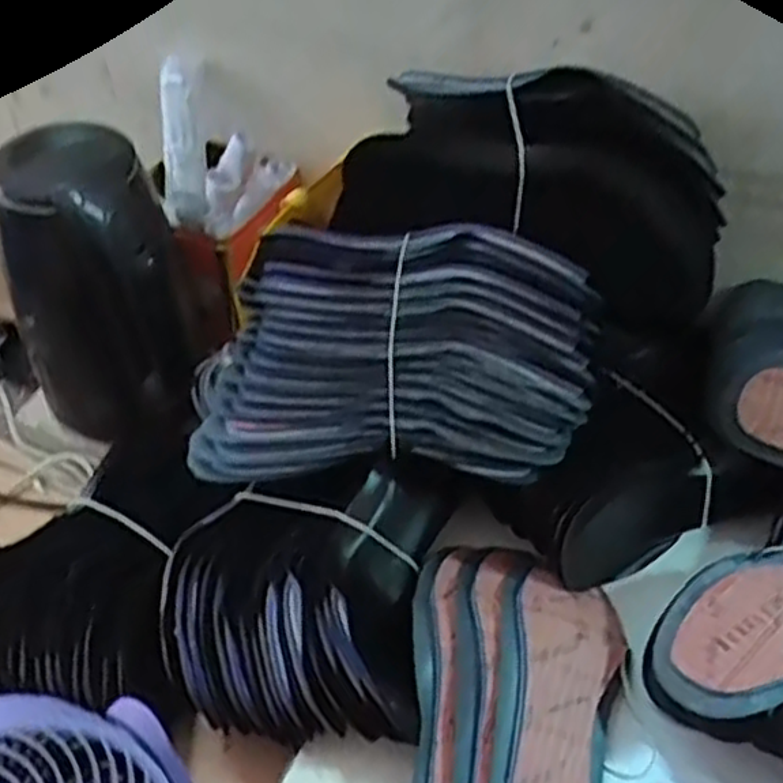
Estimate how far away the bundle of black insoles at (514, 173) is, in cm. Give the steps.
Opposite edges: (345, 157), (713, 281)
True size ≈ 27.2 cm
Size in pixels = √((713 - 345)² + (281 - 157)²) = 388 px
Focal length ≈ 920 px
Depth = focal length × true size / size in pixels = 920 × 27.2 / 388 = 64.5 cm
